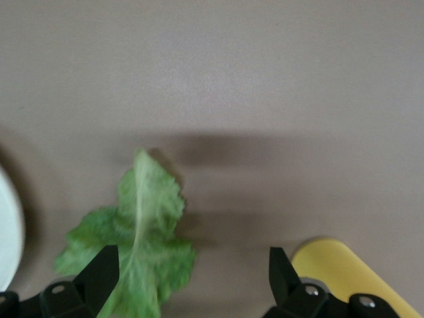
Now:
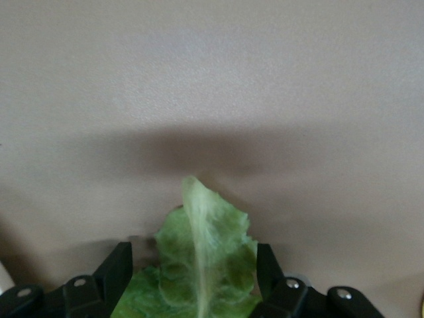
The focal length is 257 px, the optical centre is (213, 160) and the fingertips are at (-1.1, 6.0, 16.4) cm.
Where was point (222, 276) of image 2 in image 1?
[155, 217]
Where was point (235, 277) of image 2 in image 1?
[165, 220]
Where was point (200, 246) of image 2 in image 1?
[139, 192]
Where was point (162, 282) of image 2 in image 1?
[117, 216]
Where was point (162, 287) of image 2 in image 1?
[116, 219]
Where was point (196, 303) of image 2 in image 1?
[135, 231]
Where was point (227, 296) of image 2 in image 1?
[157, 231]
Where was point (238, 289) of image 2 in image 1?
[165, 227]
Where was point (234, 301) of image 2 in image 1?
[162, 236]
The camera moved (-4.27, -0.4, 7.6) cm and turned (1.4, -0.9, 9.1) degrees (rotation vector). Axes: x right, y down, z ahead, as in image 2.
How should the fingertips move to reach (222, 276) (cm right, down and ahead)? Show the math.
Match in image 1: (155, 217)
Lens distortion: small
With the camera's turn undone = (155, 217) rotated by (-1.4, 0.9, -9.1) degrees = (169, 232)
Shift in x = 169 - 222 = -53 px
Pixels from centre = 169 - 213 = -44 px
Depth = (focal length * move right - pixels from centre * move ahead) / shift = (257 * (-4.27) - (-44) * 7.6) / (-53) = (-1097.39 - (-334.4)) / (-53) = -762.99 / (-53) = 14.4 cm
Right of the camera = (x - centre x) * depth / focal length = (222 - 213) * 14.4 / 257 = 0.5 cm
Down from the camera = (y - centre y) * depth / focal length = (276 - 160) * 14.4 / 257 = 6.5 cm
From the fingertips = (right, down, depth) - fingertips = (0.5, 6.5, 14.4) - (-1.1, 6.0, 16.4) = (1.6, 0.5, -2.0) cm
Between the fingers? yes
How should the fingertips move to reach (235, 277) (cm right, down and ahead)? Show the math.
Match in image 1: (165, 220)
Lens distortion: small
With the camera's turn undone = (165, 220) rotated by (-1.4, 0.9, -9.1) degrees = (179, 233)
Shift in x = 179 - 235 = -56 px
Pixels from centre = 179 - 213 = -34 px
Depth = (focal length * move right - pixels from centre * move ahead) / shift = (257 * (-4.27) - (-34) * 7.6) / (-56) = (-1097.39 - (-258.4)) / (-56) = -838.99 / (-56) = 15.0 cm
Right of the camera = (x - centre x) * depth / focal length = (235 - 213) * 15.0 / 257 = 1.3 cm
Down from the camera = (y - centre y) * depth / focal length = (277 - 160) * 15.0 / 257 = 6.8 cm
From the fingertips = (right, down, depth) - fingertips = (1.3, 6.8, 15.0) - (-1.1, 6.0, 16.4) = (2.4, 0.8, -1.4) cm
Between the fingers? maybe
